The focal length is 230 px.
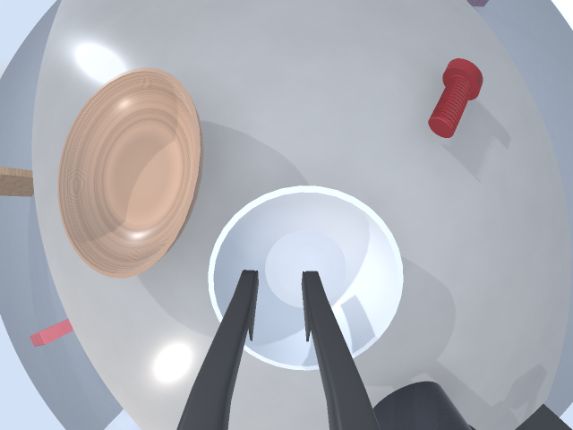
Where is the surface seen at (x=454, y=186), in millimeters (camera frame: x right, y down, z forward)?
(120, -20, 135)

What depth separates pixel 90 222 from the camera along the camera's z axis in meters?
0.141

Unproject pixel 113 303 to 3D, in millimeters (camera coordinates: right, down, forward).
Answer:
(-158, 80, 160)

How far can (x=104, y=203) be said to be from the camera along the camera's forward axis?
150mm

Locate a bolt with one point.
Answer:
(455, 96)

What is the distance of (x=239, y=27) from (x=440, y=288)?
0.257m

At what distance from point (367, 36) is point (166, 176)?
18.8 centimetres

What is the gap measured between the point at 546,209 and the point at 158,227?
348mm

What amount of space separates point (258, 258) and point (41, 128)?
1.131 ft

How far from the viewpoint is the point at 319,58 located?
0.141 m

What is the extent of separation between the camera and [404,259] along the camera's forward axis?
140 millimetres

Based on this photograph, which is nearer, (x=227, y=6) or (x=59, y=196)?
(x=59, y=196)

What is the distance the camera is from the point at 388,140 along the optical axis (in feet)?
0.456

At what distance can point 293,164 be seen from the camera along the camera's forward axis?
14.5 centimetres

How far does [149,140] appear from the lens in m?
0.149

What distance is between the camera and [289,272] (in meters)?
0.142

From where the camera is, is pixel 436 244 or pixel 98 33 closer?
pixel 436 244

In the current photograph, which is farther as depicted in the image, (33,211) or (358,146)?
(33,211)

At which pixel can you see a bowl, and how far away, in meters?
[297,245], 0.141 meters
